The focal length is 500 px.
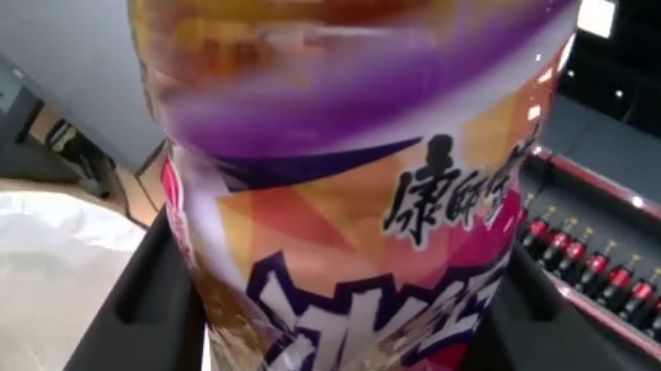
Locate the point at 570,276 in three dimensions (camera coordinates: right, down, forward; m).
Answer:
(0.920, 0.354, 1.991)

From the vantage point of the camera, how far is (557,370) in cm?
7.2

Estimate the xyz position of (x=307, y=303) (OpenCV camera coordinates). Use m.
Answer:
(-0.004, 0.017, 0.070)

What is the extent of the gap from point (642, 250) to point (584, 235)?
0.201 m

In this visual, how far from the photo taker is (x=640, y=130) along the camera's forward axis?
252.6cm

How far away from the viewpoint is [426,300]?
73mm

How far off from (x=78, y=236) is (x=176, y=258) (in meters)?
0.315

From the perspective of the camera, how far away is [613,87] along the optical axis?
2699 millimetres

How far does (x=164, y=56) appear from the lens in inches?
2.31

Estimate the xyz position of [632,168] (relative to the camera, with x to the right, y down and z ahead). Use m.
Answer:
(1.372, -0.074, 2.388)

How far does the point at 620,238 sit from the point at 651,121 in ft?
2.624

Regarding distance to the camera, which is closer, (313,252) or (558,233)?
(313,252)

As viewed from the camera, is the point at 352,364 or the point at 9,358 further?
the point at 9,358

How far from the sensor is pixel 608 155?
249.8 cm

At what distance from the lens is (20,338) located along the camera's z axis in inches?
14.45

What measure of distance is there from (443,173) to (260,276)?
2.8 cm

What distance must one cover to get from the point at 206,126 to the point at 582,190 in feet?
7.795

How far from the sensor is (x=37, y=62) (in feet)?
2.265

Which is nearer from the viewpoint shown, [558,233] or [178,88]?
[178,88]

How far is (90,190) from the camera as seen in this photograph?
0.760 metres

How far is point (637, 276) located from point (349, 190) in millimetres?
2241

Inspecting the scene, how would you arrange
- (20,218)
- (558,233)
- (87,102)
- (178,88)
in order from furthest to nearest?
(558,233), (87,102), (20,218), (178,88)

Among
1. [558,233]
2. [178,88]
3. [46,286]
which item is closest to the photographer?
[178,88]
